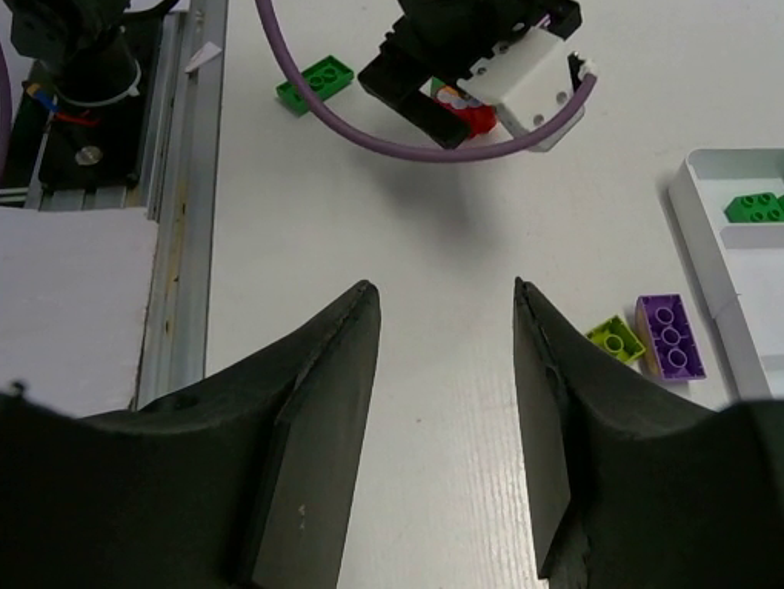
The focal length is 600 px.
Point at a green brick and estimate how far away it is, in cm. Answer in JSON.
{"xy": [752, 208], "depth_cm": 49.3}
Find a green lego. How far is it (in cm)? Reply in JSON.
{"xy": [612, 336], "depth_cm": 41.7}
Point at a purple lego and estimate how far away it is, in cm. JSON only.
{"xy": [660, 320], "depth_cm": 42.4}
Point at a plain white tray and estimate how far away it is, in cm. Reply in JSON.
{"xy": [758, 272], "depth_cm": 47.8}
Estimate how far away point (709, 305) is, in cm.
45.5
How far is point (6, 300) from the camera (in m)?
0.404
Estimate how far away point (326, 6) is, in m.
0.613
